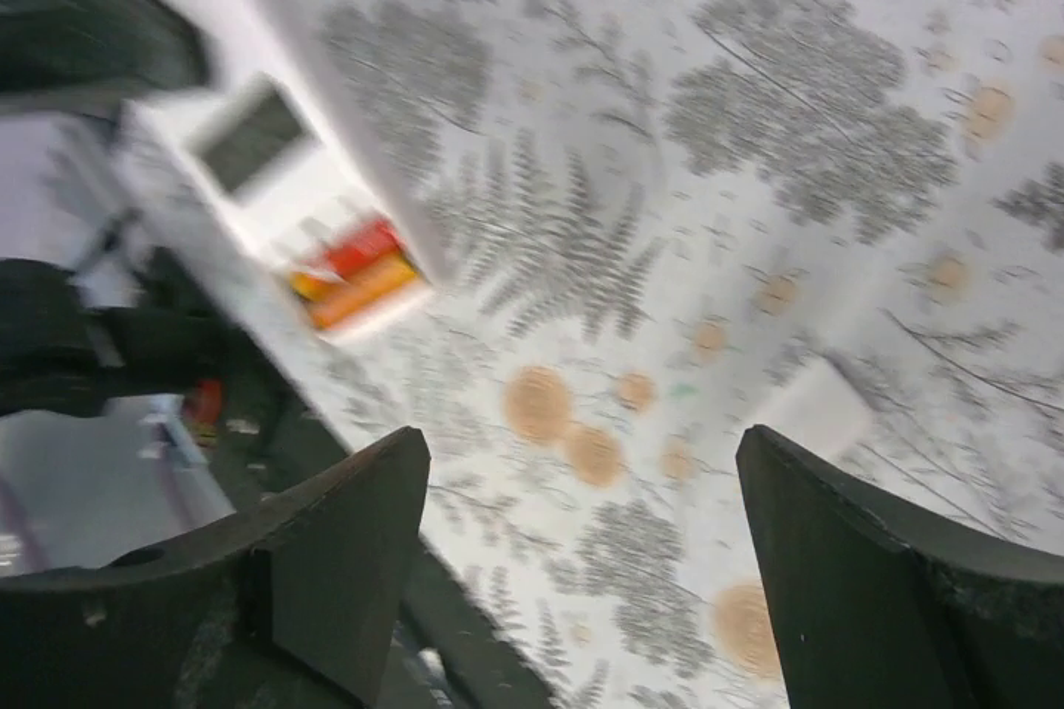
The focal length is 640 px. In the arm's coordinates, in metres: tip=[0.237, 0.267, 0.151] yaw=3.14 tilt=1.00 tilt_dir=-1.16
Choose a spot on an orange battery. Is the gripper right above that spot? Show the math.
Orange battery: at (389, 272)
Where the gripper would land: (763, 404)
Error right in the picture ≈ -0.058 m
Error up in the picture ≈ 0.044 m
Picture right, in the arm's axes = (cos(yaw), sin(yaw)) = (cos(3.14), sin(3.14)) = (-1.000, 0.002)
Picture up, in the arm's axes = (-sin(yaw), cos(yaw)) = (-0.002, -1.000)
Move = error right × picture right + error up × picture up = -0.058 × (-1.000, 0.002) + 0.044 × (-0.002, -1.000) = (0.058, -0.044) m
Target = tip + move = (0.237, 0.267) + (0.058, -0.044) = (0.295, 0.223) m
Length of the move = √(0.058² + (-0.044)²) = 0.073 m
Lined up (within 0.02 m)? 0.073 ≥ 0.02, so no
